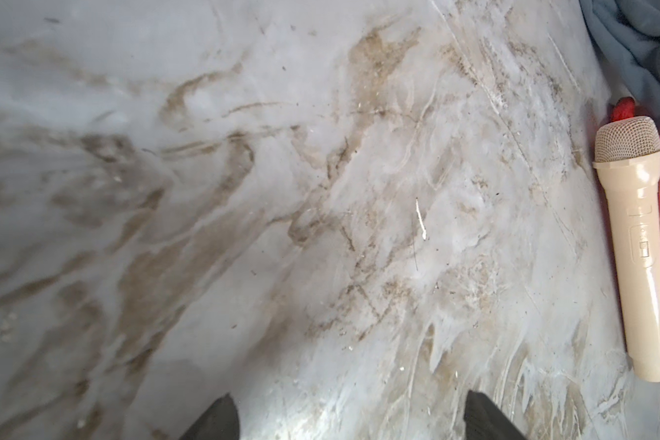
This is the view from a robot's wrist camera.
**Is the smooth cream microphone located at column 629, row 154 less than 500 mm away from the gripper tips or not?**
yes

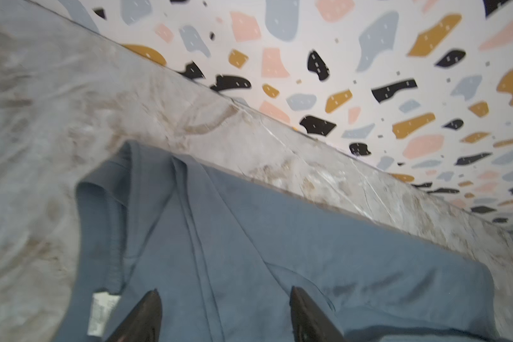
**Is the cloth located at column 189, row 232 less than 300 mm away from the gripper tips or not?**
yes

